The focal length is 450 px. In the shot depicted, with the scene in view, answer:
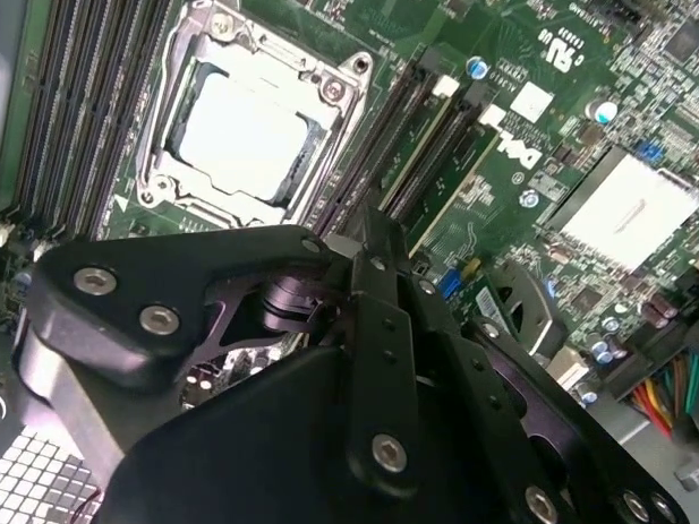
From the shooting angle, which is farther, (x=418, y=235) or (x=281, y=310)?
(x=418, y=235)

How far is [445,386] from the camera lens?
0.308ft

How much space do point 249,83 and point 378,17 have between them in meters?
0.054

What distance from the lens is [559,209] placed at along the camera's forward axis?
20.0 cm

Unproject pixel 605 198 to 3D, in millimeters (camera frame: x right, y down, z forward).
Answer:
(108, -27, 189)

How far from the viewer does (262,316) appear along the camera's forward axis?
0.110m

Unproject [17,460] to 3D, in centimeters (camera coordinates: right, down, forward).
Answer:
(-14.9, 8.9, 19.8)

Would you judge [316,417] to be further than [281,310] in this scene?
No

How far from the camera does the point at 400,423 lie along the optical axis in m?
0.070

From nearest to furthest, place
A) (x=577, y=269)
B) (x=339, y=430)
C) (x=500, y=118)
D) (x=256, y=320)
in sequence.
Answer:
(x=339, y=430) → (x=256, y=320) → (x=500, y=118) → (x=577, y=269)

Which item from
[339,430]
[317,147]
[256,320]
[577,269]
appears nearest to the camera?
[339,430]

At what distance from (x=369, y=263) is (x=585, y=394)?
0.625 feet

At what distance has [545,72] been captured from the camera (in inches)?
6.82

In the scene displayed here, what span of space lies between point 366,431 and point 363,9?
15.2 centimetres

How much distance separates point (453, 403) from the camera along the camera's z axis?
0.088 m

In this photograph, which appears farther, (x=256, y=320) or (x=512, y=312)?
(x=512, y=312)

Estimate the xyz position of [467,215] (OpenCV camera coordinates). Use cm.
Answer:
(5.3, -2.1, 20.4)

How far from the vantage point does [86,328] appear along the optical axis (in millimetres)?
65

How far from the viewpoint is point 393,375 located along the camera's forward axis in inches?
3.16

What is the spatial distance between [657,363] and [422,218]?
0.143m

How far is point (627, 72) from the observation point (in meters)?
0.173

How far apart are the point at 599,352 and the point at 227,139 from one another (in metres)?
0.211
